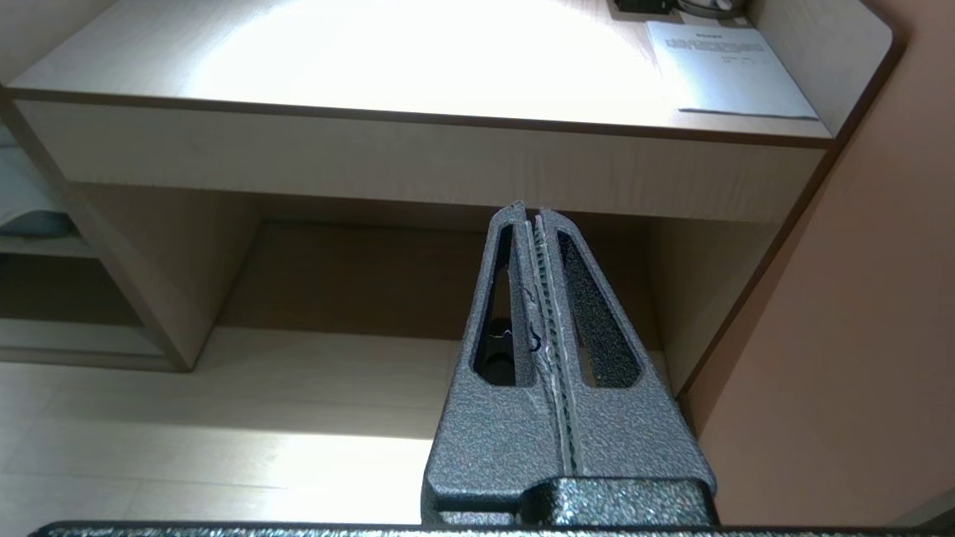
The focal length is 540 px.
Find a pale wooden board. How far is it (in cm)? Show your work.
Position in the image: (116, 143)
Edges: (41, 140), (803, 185)
Span in pixels = √((803 − 41)² + (185 − 140)²) = 763 px
True span ≈ 111.7 cm
Distance from the camera = focal length × true span ÷ span in pixels = 540 × 111.7 ÷ 763 = 79.1 cm
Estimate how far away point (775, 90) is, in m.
0.792
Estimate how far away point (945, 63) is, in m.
0.563
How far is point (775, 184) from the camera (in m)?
0.771
